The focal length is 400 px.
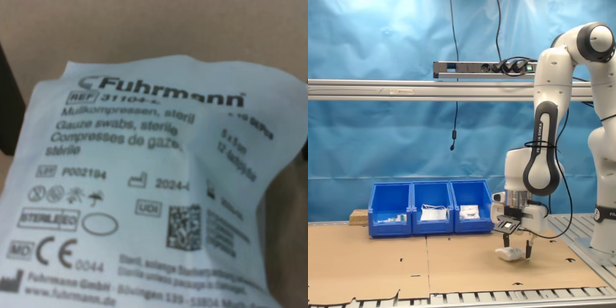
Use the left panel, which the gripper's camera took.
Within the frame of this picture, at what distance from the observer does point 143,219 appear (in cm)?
7.2

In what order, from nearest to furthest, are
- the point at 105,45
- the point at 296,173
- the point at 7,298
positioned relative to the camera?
1. the point at 7,298
2. the point at 296,173
3. the point at 105,45

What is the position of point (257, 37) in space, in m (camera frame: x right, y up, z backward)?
(0.037, 0.042, -0.144)

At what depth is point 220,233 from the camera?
0.074m

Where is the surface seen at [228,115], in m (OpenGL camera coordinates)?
(0.016, 0.009, -0.088)

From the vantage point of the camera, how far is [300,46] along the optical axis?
14.3cm

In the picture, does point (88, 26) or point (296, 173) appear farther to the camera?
point (88, 26)

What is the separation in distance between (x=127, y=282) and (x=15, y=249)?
2.1 centimetres

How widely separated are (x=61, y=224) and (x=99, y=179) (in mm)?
11

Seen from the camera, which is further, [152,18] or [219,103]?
[152,18]

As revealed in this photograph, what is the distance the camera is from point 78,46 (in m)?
0.137

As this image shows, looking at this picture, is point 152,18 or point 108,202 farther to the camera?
point 152,18

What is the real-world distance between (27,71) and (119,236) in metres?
0.082

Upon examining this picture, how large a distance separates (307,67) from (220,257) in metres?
0.092

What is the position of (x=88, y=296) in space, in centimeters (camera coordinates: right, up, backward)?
(-1.1, -2.4, -6.6)

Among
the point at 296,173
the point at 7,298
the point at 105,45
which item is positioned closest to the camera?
the point at 7,298

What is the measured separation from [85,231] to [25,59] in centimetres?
8.3

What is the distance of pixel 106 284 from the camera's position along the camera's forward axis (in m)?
0.067

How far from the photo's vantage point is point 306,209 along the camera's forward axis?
0.368 ft

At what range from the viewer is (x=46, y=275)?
0.221 ft

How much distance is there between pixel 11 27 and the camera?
0.459 feet

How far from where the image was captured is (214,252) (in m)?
0.071
